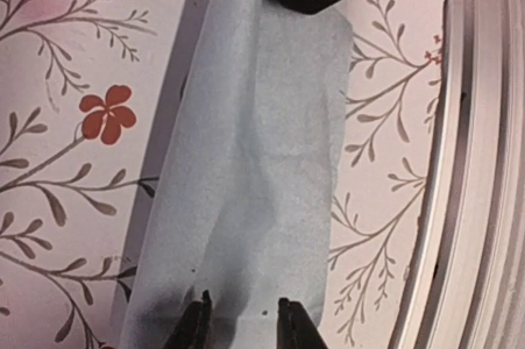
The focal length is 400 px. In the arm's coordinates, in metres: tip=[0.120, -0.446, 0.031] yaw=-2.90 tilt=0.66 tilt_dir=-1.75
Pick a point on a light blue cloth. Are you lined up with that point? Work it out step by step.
Light blue cloth: at (239, 229)
Where the gripper would land if lowered vertically: (228, 297)
Error right in the picture ≈ 0.003 m
Error up in the picture ≈ 0.022 m
Picture right, in the arm's axes = (cos(yaw), sin(yaw)) = (cos(-2.90), sin(-2.90)) = (-0.971, -0.239)
Picture up, in the arm's axes = (-sin(yaw), cos(yaw)) = (0.239, -0.971)
Move = error right × picture right + error up × picture up = 0.003 × (-0.971, -0.239) + 0.022 × (0.239, -0.971) = (0.002, -0.022) m
Goal = tip + move = (0.120, -0.446) + (0.002, -0.022) = (0.122, -0.468) m
Distance to move = √(0.002² + (-0.022)²) = 0.022 m
Lined up (within 0.02 m)? 0.022 ≥ 0.02, so no
